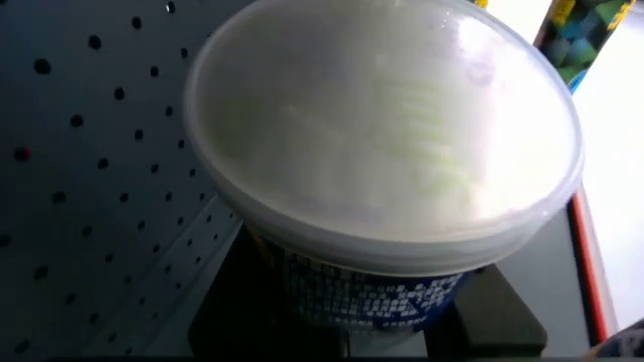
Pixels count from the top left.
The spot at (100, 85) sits 6.5in from the camera.
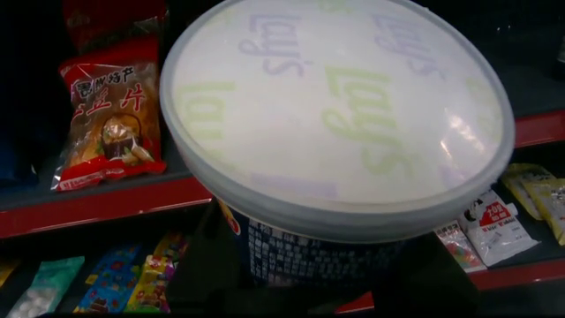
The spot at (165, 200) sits 15.9in from the camera.
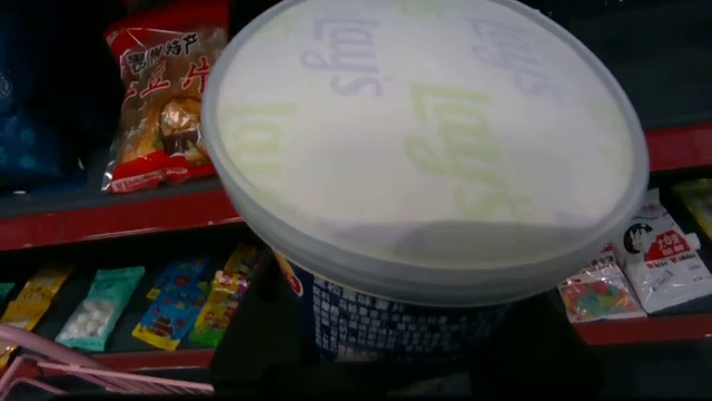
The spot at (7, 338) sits 17.5in from the camera.
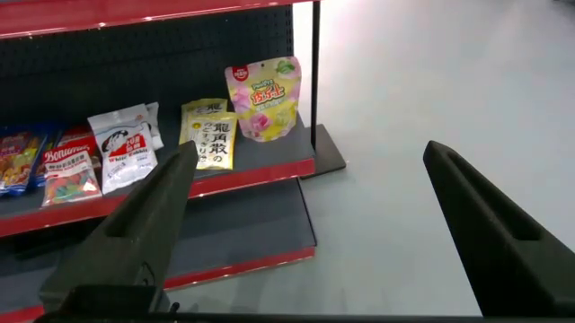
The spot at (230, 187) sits 28.2in from the camera.
